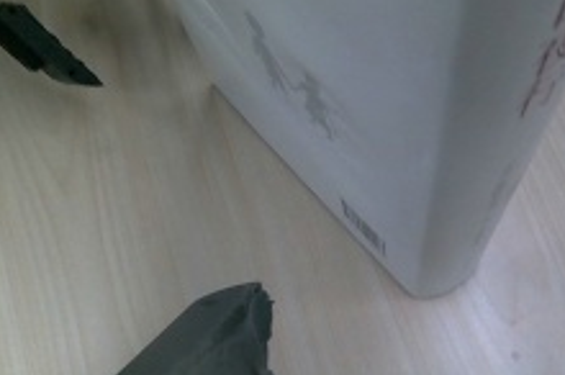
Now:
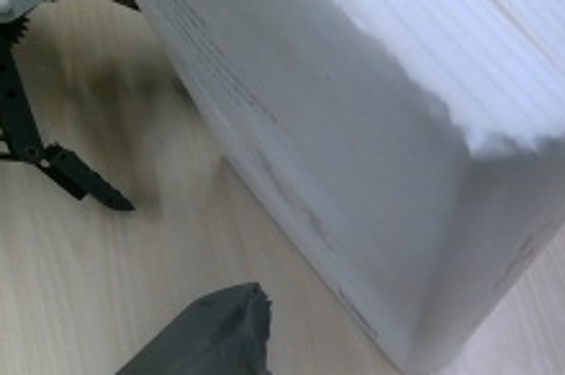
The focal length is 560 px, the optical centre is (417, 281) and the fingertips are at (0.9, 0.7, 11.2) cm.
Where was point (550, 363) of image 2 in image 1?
out of view
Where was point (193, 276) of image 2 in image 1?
[193, 225]
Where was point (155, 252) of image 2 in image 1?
[147, 189]
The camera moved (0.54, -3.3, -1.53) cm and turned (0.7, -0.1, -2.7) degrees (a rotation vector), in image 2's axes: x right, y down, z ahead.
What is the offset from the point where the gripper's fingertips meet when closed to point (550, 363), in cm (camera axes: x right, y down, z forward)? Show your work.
Match in image 1: out of view, so can't triangulate
Estimated depth: about 26.9 cm
Right of the camera = (x - centre x) * depth / focal length = (550 - 417) * 26.9 / 560 = 6.4 cm
Down from the camera = (y - centre y) * depth / focal length = (363 - 281) * 26.9 / 560 = 3.9 cm
From the fingertips = (right, down, depth) - fingertips = (6.4, 3.9, 26.9) - (0.9, 0.7, 11.2) = (5.5, 3.2, 15.7) cm
Would the fingertips close on that exact spot? no
